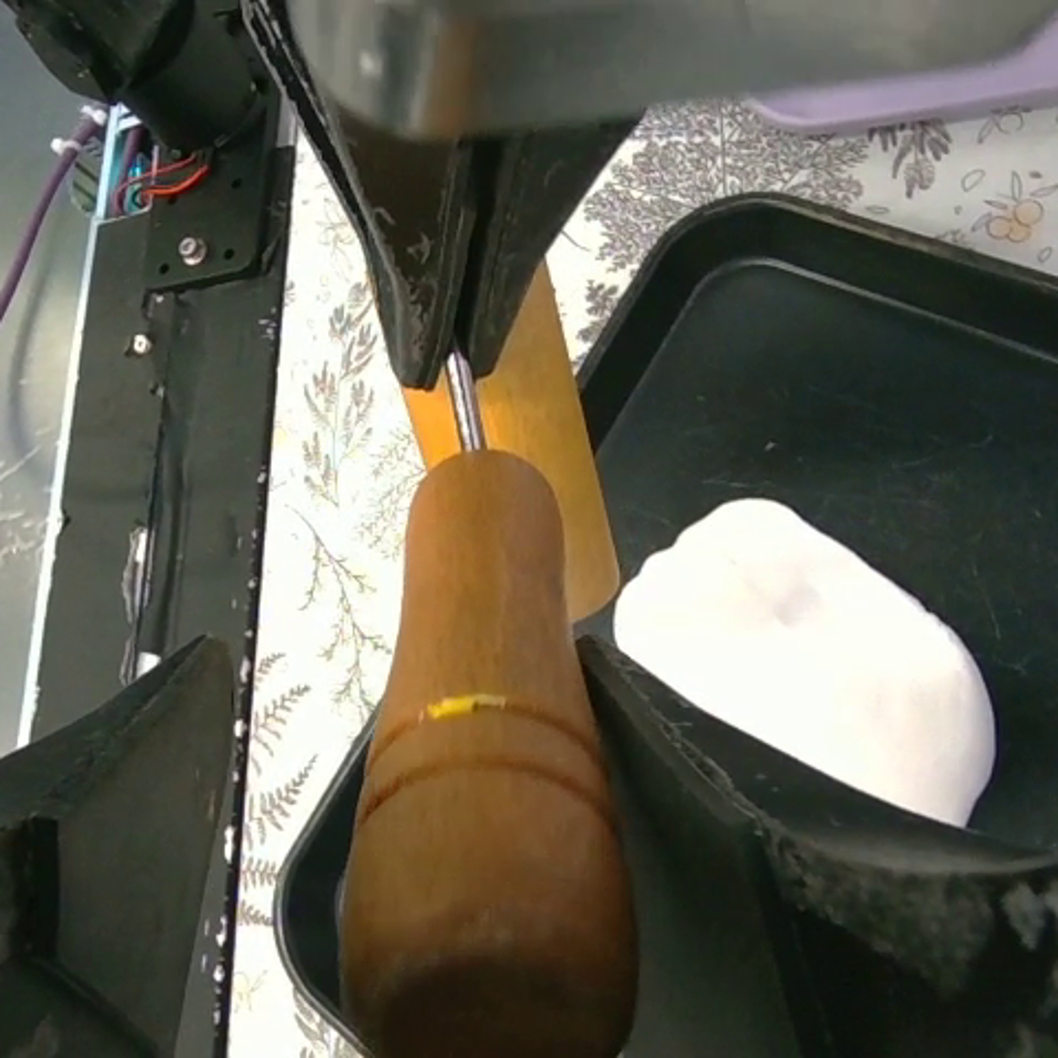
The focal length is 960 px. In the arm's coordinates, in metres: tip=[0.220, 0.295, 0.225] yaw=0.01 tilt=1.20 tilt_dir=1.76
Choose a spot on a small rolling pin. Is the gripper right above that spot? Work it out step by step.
Small rolling pin: at (486, 902)
Spot straight below the gripper: (656, 747)
Error right in the picture ≈ 0.032 m (as if seen from straight overhead; perspective puts the point's pixel left of the landing spot)
Error up in the picture ≈ -0.031 m
Picture right, in the arm's axes = (cos(yaw), sin(yaw)) = (cos(0.01), sin(0.01)) = (1.000, 0.010)
Picture up, in the arm's axes = (-sin(yaw), cos(yaw)) = (-0.010, 1.000)
Move = error right × picture right + error up × picture up = 0.032 × (1.000, 0.010) + (-0.031) × (-0.010, 1.000) = (0.032, -0.031) m
Target = tip + move = (0.220, 0.295) + (0.032, -0.031) = (0.252, 0.264) m
Distance to move = √(0.032² + (-0.031)²) = 0.045 m
Lined up (within 0.02 m)? 0.045 ≥ 0.02, so no
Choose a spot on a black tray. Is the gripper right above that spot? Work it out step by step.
Black tray: at (1043, 441)
Spot straight below the gripper: (656, 747)
Error right in the picture ≈ 0.134 m
Error up in the picture ≈ 0.095 m
Picture right, in the arm's axes = (cos(yaw), sin(yaw)) = (cos(0.01), sin(0.01)) = (1.000, 0.010)
Picture up, in the arm's axes = (-sin(yaw), cos(yaw)) = (-0.010, 1.000)
Move = error right × picture right + error up × picture up = 0.134 × (1.000, 0.010) + 0.095 × (-0.010, 1.000) = (0.133, 0.096) m
Target = tip + move = (0.220, 0.295) + (0.133, 0.096) = (0.353, 0.391) m
Distance to move = √(0.133² + 0.096²) = 0.164 m
Lined up (within 0.02 m)? 0.164 ≥ 0.02, so no
